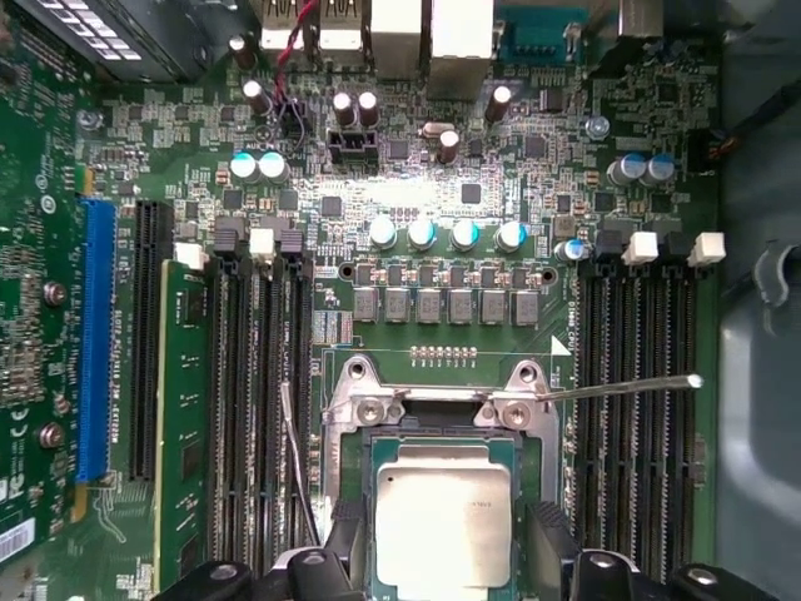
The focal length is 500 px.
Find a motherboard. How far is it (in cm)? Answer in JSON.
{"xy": [371, 256], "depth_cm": 16.4}
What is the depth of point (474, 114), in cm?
16.4
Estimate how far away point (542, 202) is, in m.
0.163
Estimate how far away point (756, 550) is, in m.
0.144
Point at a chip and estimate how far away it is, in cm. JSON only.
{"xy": [429, 312], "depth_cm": 15.6}
